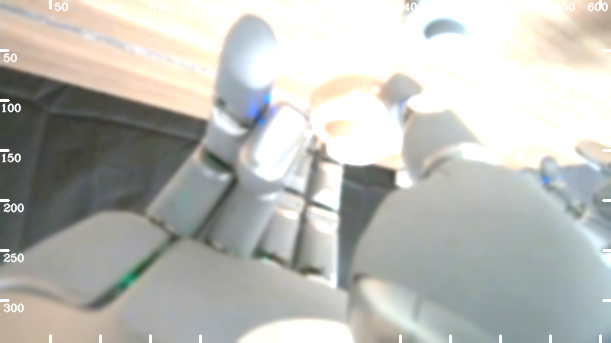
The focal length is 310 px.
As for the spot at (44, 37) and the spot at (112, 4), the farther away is the spot at (44, 37).
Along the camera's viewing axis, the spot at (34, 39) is 45.9 cm out.
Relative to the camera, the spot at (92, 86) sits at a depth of 60.8 cm.
